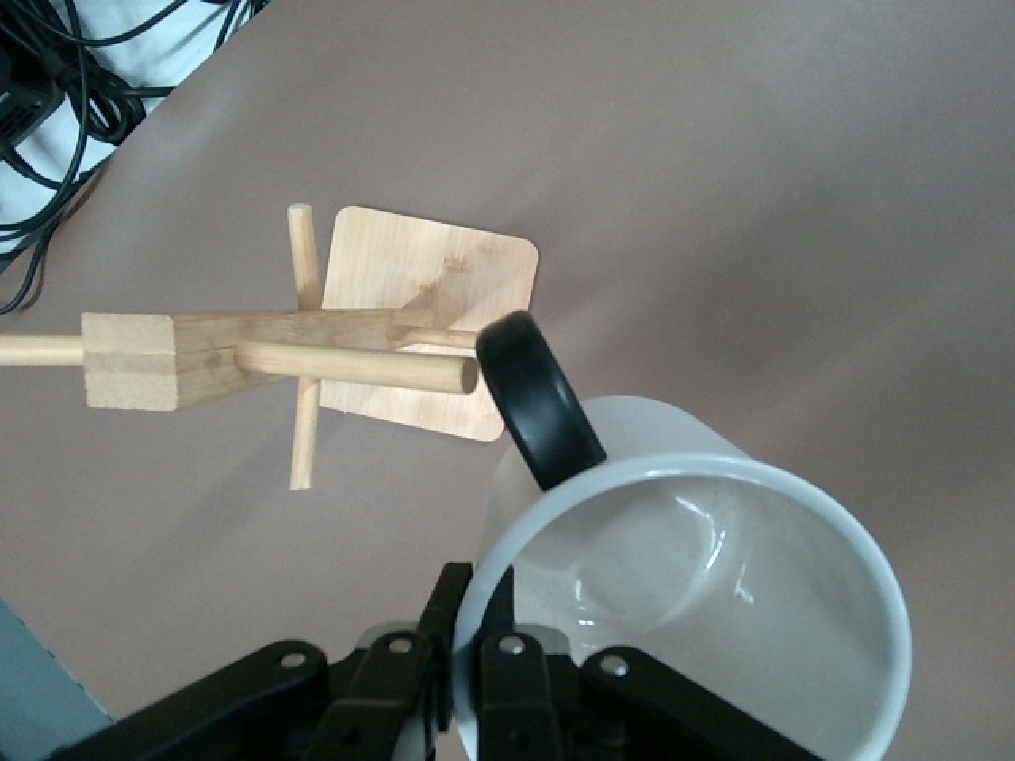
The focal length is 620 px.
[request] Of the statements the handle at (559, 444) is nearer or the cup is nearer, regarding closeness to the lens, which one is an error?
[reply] the cup is nearer
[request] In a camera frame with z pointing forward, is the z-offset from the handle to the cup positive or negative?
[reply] positive
